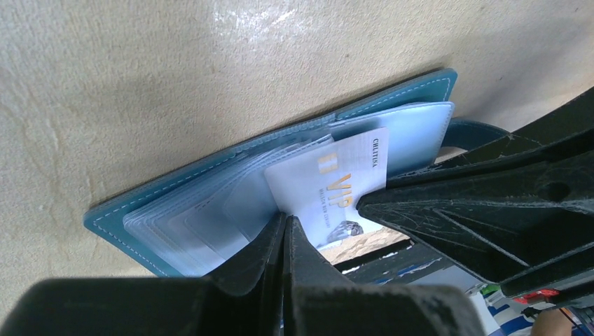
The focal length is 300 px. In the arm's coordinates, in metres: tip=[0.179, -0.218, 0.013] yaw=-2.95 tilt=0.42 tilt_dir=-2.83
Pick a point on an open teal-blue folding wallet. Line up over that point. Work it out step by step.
Open teal-blue folding wallet: at (420, 87)
Going straight down, the gripper lands at: (277, 204)
Offset right in the picture ≈ 0.063 m
Offset up in the picture ≈ 0.058 m
Picture right, in the arm's axes = (cos(yaw), sin(yaw)) = (cos(-2.95), sin(-2.95)) = (-0.982, -0.190)
Picture up, in the arm's axes = (-sin(yaw), cos(yaw)) = (0.190, -0.982)
Move = offset right × picture right + offset up × picture up = 0.063 × (-0.982, -0.190) + 0.058 × (0.190, -0.982) = (-0.051, -0.069) m
Goal = tip + move = (0.179, -0.218) + (-0.051, -0.069) = (0.128, -0.287) m
Distance to move = √((-0.051)² + (-0.069)²) = 0.086 m
Lined up before moving (within 0.02 m)? 0.086 ≥ 0.02, so no
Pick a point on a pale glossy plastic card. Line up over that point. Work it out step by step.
Pale glossy plastic card: at (329, 182)
Going straight down, the gripper lands at: (277, 204)
Offset right in the picture ≈ 0.022 m
Offset up in the picture ≈ 0.019 m
Picture right, in the arm's axes = (cos(yaw), sin(yaw)) = (cos(-2.95), sin(-2.95)) = (-0.982, -0.190)
Picture up, in the arm's axes = (-sin(yaw), cos(yaw)) = (0.190, -0.982)
Move = offset right × picture right + offset up × picture up = 0.022 × (-0.982, -0.190) + 0.019 × (0.190, -0.982) = (-0.018, -0.023) m
Goal = tip + move = (0.179, -0.218) + (-0.018, -0.023) = (0.161, -0.241) m
Distance to move = √((-0.018)² + (-0.023)²) = 0.029 m
Lined up before moving (within 0.02 m)? 0.029 ≥ 0.02, so no
